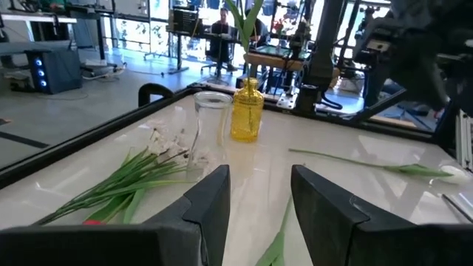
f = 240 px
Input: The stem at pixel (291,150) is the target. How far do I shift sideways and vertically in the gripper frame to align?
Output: Right by 98 mm / down by 143 mm.
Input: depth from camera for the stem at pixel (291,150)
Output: 497 mm.
